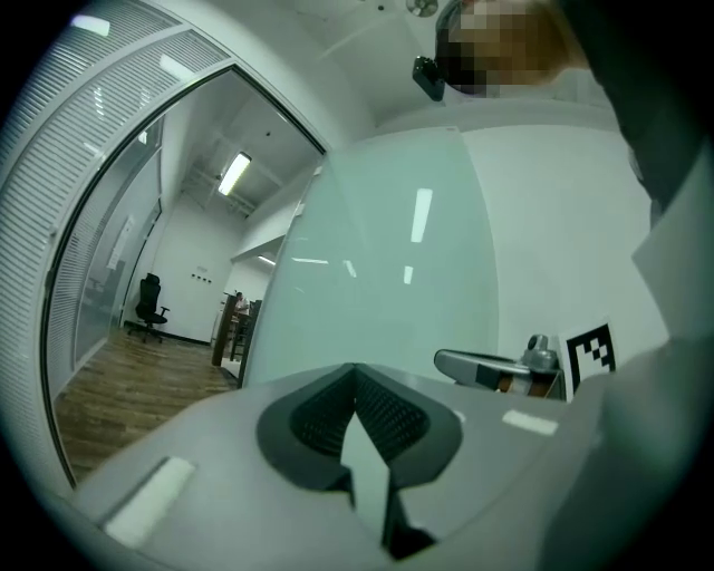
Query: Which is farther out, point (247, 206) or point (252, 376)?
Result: point (247, 206)
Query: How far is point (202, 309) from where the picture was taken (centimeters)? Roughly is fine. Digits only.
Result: 240
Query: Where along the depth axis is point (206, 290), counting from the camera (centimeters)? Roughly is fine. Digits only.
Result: 245
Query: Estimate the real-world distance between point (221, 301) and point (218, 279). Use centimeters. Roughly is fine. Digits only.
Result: 42
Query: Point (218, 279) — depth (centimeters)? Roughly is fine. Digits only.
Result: 259
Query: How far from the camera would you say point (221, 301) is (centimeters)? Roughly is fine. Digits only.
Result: 267
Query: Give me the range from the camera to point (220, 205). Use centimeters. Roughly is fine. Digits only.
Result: 243
